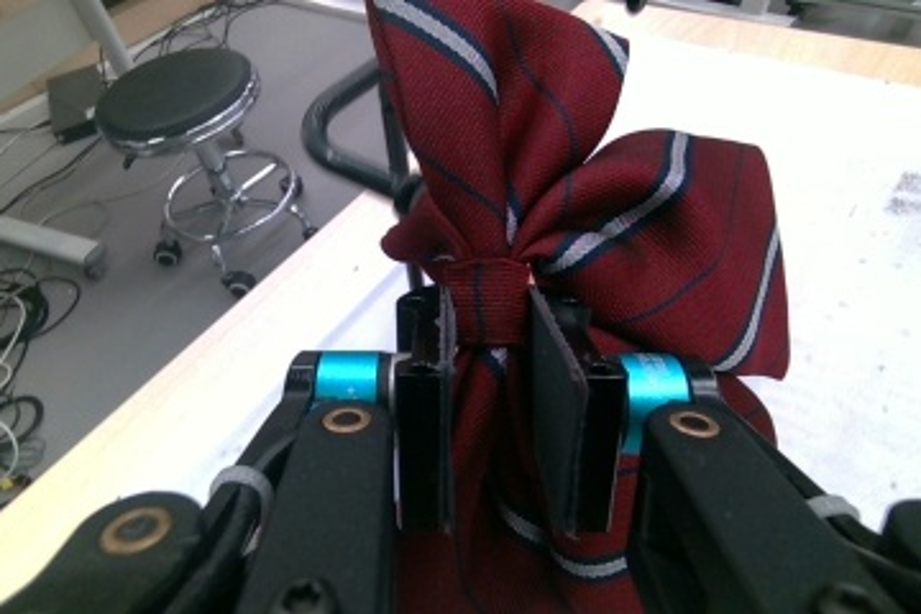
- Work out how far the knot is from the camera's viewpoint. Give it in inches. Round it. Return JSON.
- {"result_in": 4}
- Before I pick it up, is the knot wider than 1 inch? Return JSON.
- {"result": false}
